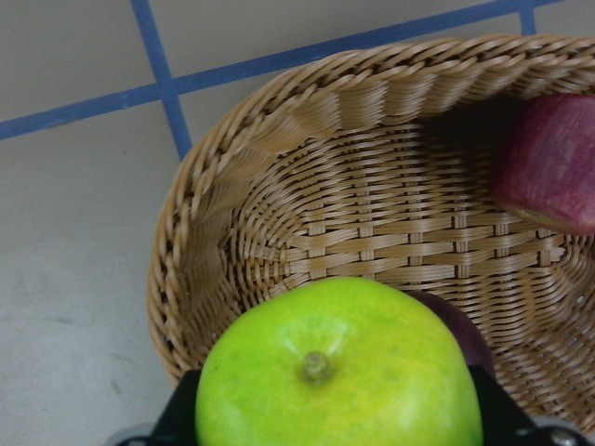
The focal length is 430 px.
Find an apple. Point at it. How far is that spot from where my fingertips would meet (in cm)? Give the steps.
Where the fingertips would meet: at (331, 378), depth ~ 16.0 cm
Apple: at (341, 361), depth ~ 12.8 cm
Forward = object depth - fingertip depth = 12.8 - 16.0 = -3.2 cm
Right of the fingertips ~ 0.1 cm
Down from the fingertips ~ -1.7 cm
Distance = sqrt(forward**2 + right**2 + down**2) = sqrt((-3.2)**2 + 0.1**2 + (-1.7)**2) = 3.6 cm
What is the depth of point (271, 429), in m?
0.117
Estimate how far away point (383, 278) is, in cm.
29.4
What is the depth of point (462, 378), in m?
0.127
